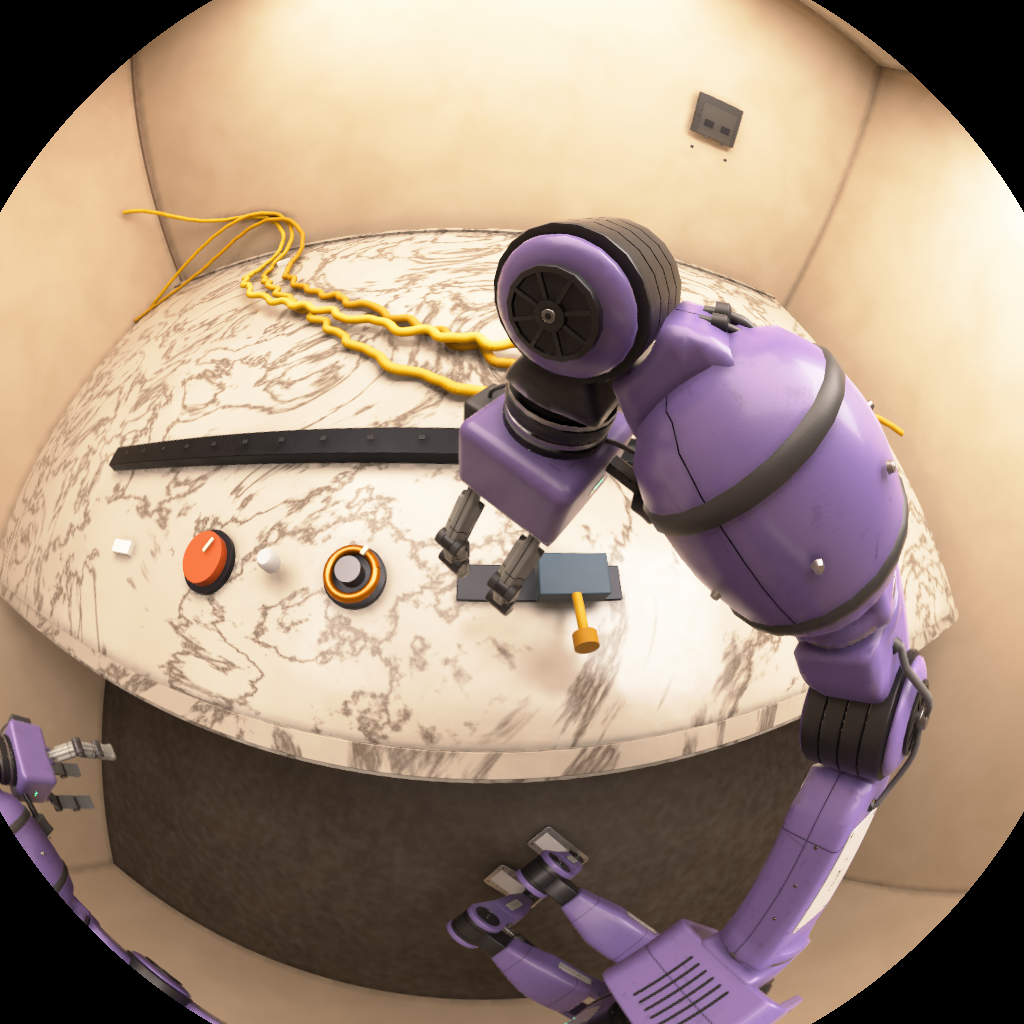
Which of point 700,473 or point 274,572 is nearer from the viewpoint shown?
point 700,473

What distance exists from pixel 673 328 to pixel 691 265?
1.804 metres

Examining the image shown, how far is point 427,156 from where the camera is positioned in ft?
3.123

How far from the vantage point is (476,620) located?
17.05 inches

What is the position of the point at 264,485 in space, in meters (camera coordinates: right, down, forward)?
(-0.418, -0.045, 0.503)

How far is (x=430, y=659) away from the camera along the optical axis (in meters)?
0.402

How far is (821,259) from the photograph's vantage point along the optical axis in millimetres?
1062

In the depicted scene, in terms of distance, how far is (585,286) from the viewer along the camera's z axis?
0.102 meters

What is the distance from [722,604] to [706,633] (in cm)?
5.8

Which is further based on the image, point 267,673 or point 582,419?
point 267,673

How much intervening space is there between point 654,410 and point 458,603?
1.212 feet

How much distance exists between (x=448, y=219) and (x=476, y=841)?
2451mm

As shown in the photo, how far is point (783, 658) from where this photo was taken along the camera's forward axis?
0.422 metres

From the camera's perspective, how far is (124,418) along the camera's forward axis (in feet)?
1.865

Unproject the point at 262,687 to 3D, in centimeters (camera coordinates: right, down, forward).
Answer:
(-32.8, 23.1, 35.0)

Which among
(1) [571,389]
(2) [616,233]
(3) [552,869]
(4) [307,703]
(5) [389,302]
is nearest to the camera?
(2) [616,233]

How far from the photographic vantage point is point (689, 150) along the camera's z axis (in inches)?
33.35

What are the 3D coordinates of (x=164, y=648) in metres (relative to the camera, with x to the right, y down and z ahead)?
(-0.543, 0.213, 0.340)

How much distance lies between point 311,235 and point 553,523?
6.460 feet

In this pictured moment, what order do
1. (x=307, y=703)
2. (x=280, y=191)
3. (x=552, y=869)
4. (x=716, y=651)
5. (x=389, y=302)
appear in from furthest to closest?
(x=280, y=191), (x=389, y=302), (x=552, y=869), (x=716, y=651), (x=307, y=703)

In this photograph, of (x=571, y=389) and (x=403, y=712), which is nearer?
(x=571, y=389)

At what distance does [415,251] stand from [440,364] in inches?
31.23

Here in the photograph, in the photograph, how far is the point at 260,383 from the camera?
63.3 centimetres
